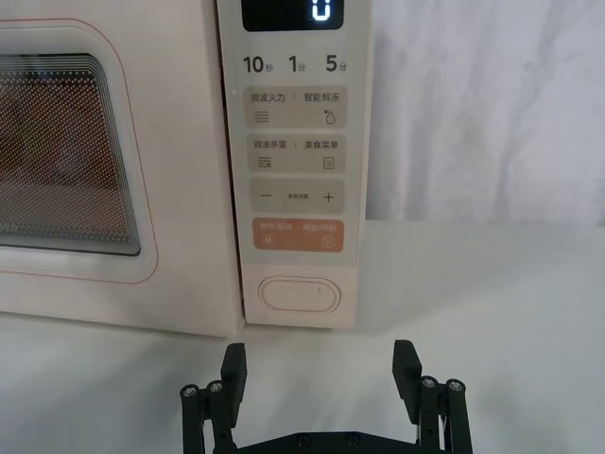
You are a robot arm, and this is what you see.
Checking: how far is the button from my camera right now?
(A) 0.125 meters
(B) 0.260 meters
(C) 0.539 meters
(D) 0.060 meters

B

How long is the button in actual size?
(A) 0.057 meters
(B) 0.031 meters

A

